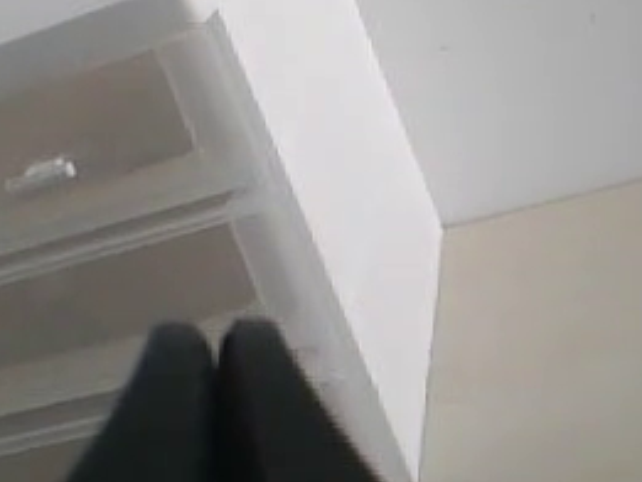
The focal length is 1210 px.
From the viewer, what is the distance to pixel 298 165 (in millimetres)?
493

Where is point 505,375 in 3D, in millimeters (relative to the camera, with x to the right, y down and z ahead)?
(85, 61, 586)

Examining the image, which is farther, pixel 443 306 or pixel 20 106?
pixel 443 306

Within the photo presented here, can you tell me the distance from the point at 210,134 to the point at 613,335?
0.229 meters

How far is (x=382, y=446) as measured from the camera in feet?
1.699

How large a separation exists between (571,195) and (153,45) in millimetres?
355

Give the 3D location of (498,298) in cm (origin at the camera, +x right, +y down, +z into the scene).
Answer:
(9.1, 2.9, 65.0)

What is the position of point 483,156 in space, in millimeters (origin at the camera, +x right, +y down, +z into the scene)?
(94, -50, 715)

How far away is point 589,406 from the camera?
0.543m

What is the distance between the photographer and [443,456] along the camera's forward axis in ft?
1.793

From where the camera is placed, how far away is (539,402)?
558mm

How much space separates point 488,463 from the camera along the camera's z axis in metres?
0.533

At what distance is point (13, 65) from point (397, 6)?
286mm

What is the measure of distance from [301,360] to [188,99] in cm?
11.7

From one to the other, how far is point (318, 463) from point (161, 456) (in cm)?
1.2

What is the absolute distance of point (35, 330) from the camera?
1.715ft

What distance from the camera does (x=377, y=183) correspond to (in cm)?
61.3

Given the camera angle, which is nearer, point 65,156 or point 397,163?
point 65,156

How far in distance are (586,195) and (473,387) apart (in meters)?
0.183

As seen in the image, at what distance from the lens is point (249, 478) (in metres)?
0.091
